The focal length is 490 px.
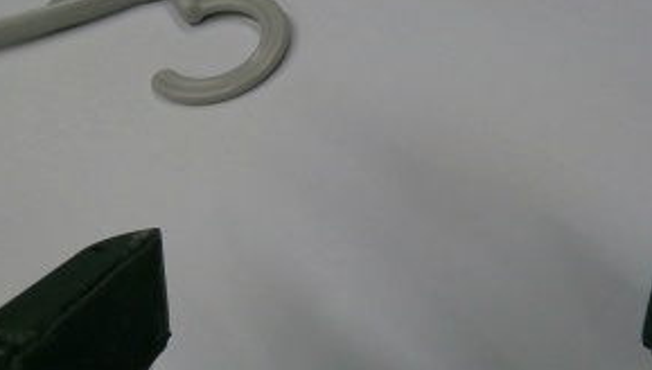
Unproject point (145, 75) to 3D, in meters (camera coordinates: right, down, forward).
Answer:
(-0.078, -0.047, 0.219)

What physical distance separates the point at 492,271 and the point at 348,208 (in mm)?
50

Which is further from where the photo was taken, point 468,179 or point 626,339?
point 468,179

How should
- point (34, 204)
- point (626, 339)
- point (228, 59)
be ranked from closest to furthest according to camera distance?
point (626, 339), point (34, 204), point (228, 59)

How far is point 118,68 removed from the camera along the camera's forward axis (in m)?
0.225

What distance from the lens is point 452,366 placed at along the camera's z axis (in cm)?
12.8

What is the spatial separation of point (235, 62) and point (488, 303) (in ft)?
0.471

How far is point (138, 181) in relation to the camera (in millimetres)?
185

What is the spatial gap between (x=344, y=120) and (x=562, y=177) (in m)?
0.079

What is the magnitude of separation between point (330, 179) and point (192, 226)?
4.9 cm

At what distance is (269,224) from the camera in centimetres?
16.4

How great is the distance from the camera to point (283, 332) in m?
0.142

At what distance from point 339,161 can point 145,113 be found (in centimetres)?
8.6

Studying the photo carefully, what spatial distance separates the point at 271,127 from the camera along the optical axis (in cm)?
18.9

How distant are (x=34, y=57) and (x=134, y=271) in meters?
0.206

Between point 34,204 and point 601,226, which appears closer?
point 601,226

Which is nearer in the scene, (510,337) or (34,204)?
(510,337)

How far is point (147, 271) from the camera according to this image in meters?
0.081

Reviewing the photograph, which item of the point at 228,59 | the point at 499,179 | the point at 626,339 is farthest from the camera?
the point at 228,59

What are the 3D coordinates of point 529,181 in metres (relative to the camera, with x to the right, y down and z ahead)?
(0.066, -0.001, 0.156)

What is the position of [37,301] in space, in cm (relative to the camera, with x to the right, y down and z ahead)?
(-3.8, 1.5, 6.5)

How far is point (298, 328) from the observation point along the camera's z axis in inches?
5.59

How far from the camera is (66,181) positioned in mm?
191
